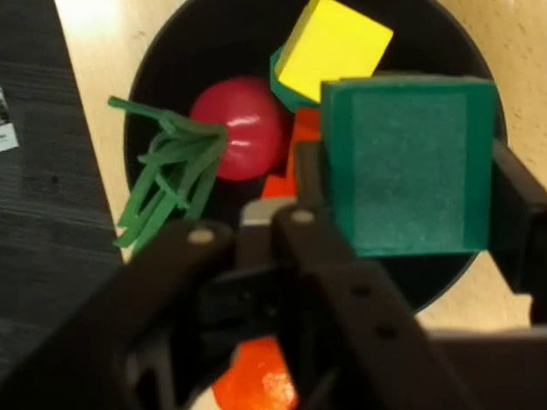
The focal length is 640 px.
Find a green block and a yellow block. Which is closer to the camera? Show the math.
Green block: at (407, 125), depth ≈ 14.8 cm
Yellow block: at (337, 42), depth ≈ 26.5 cm
Comparison: 14.8 < 26.5
Answer: green block
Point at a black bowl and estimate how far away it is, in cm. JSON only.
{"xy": [216, 42], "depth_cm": 31.9}
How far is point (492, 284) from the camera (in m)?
0.345
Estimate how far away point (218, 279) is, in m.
0.112
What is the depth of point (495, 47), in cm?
32.7
